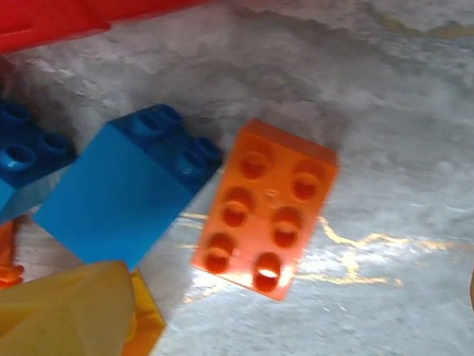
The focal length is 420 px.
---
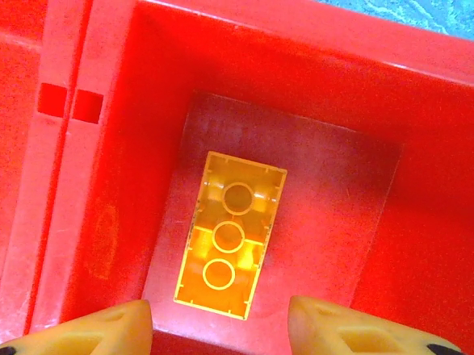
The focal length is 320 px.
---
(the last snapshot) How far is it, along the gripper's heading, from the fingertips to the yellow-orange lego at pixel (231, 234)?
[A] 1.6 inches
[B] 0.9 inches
A
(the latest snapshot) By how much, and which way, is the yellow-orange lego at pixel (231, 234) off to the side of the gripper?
0.2 inches to the right
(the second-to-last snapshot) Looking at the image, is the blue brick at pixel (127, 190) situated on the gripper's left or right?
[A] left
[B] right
A
